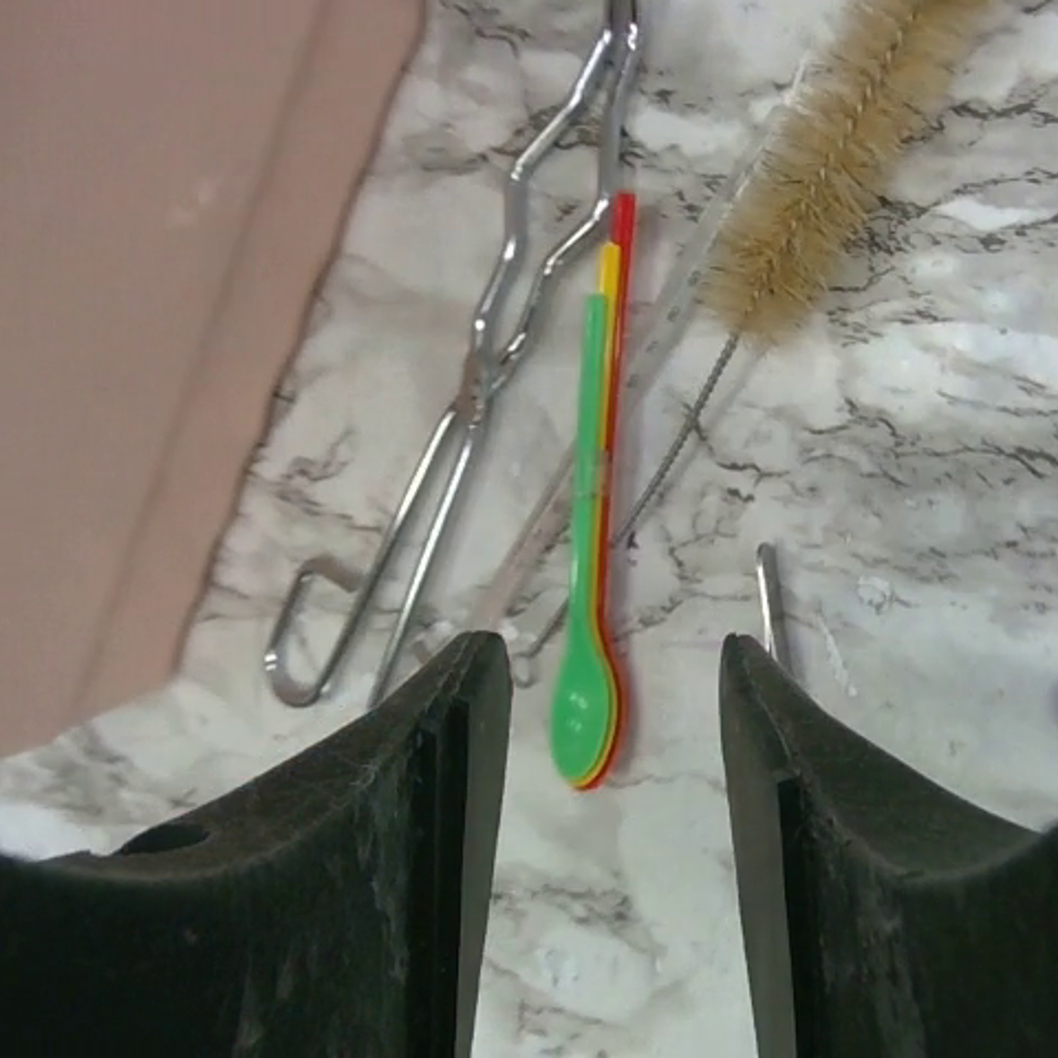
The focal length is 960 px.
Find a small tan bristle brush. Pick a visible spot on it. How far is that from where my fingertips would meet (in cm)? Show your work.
Where the fingertips would meet: pixel (611, 656), depth ~ 14.9 cm
Small tan bristle brush: pixel (869, 93), depth ~ 20.1 cm
Ahead = object depth - fingertip depth = 20.1 - 14.9 = 5.2 cm
Right of the fingertips ~ 5.3 cm
Down from the fingertips ~ -11.2 cm
Distance = sqrt(ahead**2 + right**2 + down**2) = sqrt(5.2**2 + 5.3**2 + (-11.2)**2) = 13.4 cm
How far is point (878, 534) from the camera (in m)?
0.212
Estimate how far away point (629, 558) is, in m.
0.241
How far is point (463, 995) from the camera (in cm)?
11.5
